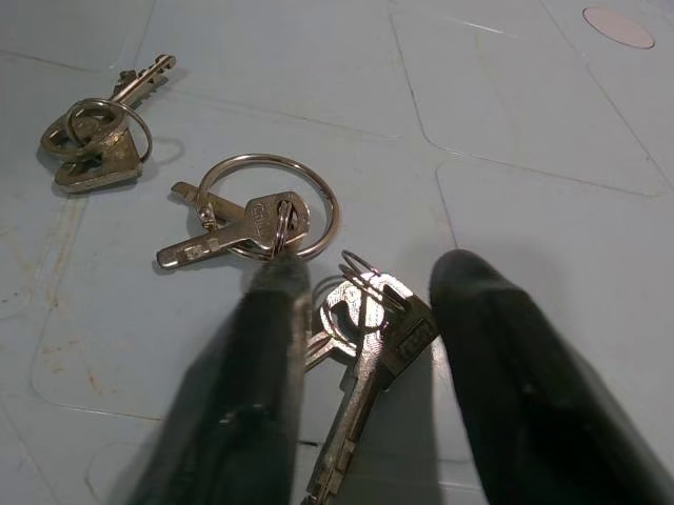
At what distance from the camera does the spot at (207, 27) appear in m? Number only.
0.168
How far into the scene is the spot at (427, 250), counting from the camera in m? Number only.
0.127
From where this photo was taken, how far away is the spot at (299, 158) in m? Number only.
0.138
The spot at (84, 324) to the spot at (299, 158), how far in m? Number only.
0.077
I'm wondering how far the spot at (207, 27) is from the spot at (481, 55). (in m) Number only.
0.127
